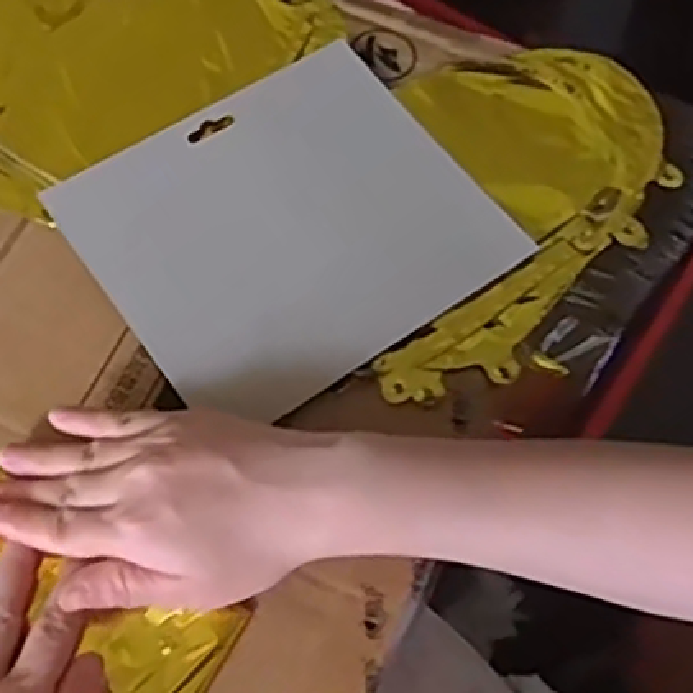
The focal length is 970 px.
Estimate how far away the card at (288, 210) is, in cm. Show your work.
Endpoints: (129, 326), (427, 132)
Real span ≈ 17.8 cm
Apparent span = √((427 − 129)² + (326 − 132)²) = 356 px
Distance from the camera = focal length × real span ÷ apparent span = 970 × 17.8 ÷ 356 = 48.5 cm
